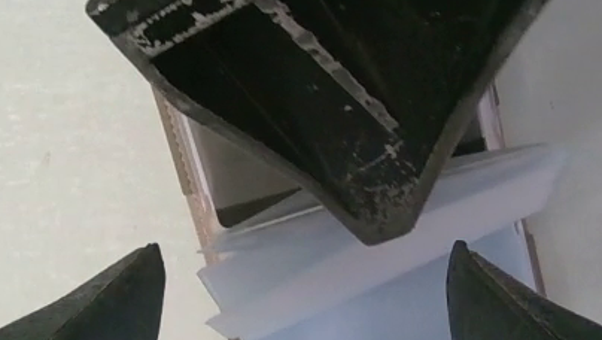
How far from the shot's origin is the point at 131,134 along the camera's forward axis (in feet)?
0.659

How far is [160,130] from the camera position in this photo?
20.1 cm

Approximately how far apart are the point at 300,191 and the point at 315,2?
0.099 meters

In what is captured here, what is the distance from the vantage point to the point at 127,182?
0.662ft

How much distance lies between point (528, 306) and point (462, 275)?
29 millimetres

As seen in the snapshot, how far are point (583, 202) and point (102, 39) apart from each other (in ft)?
0.542

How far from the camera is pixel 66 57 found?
19.7cm

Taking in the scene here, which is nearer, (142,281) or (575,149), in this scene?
(142,281)

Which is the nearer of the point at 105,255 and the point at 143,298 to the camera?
the point at 143,298

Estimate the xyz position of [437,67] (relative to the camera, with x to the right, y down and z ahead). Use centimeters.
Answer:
(2.3, -1.7, 11.1)

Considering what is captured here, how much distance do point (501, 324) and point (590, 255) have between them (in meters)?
0.128

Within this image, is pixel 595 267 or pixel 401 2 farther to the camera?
pixel 595 267

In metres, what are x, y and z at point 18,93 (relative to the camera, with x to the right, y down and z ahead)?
(-0.086, -0.023, 0.197)

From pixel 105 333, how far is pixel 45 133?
0.110m

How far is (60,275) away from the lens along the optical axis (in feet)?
0.664

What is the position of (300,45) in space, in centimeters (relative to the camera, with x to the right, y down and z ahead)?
(0.0, -2.0, 10.7)

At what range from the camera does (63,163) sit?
0.655ft

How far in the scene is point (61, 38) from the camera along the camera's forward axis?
0.645 ft

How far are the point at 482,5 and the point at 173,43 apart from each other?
0.048 m

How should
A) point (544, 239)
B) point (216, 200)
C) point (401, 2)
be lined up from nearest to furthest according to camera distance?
point (401, 2) < point (216, 200) < point (544, 239)

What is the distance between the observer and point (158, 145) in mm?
202

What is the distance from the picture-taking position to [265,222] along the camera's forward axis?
19.1 centimetres

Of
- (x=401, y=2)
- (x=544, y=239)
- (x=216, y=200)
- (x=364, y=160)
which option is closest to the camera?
(x=401, y=2)
